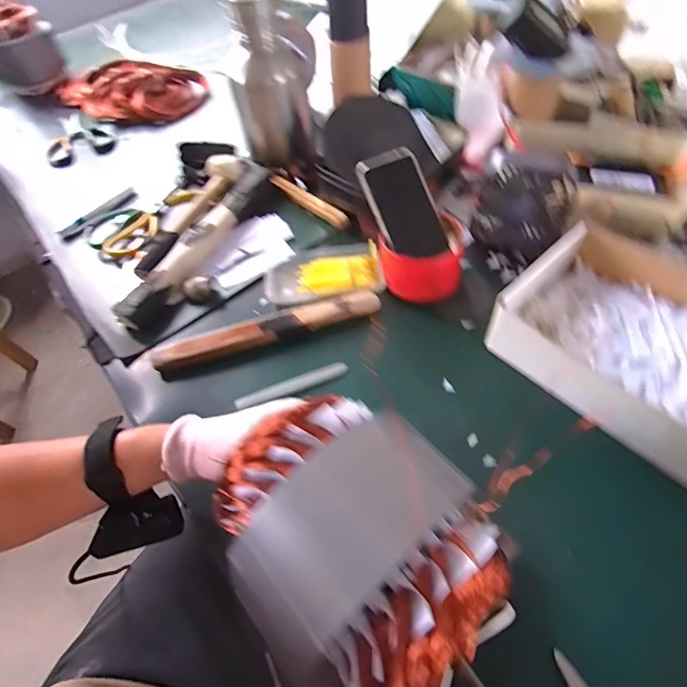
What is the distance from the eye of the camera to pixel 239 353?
0.516 m

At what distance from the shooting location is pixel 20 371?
1544mm

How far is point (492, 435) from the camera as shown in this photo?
47.9 cm

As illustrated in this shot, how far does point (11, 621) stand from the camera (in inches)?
44.09

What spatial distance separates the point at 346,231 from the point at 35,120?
804 mm

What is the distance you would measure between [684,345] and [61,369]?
5.759 ft

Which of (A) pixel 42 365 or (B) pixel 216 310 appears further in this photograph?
(A) pixel 42 365

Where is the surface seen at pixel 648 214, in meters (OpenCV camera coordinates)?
(0.408, -0.172, 0.569)

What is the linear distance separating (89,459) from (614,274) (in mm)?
574

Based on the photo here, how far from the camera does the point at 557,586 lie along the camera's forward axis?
0.383m

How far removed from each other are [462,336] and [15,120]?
3.536ft

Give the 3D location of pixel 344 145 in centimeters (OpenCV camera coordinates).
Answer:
(0.1, -28.9, 62.1)

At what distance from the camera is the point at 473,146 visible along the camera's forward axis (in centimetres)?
70.2

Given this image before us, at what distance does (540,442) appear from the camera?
448mm

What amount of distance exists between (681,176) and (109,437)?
2.482 ft

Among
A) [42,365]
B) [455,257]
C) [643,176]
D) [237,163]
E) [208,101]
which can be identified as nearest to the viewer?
[455,257]

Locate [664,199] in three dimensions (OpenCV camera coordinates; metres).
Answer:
(0.424, -0.191, 0.562)

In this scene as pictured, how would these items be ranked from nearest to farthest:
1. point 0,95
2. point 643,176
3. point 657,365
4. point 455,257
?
1. point 657,365
2. point 455,257
3. point 643,176
4. point 0,95

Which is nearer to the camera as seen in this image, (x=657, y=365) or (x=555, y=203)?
(x=657, y=365)

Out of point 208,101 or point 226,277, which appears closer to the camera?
point 226,277

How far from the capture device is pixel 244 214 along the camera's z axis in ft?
2.124

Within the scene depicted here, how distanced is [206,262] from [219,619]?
441 millimetres

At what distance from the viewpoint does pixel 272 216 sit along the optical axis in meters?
0.651
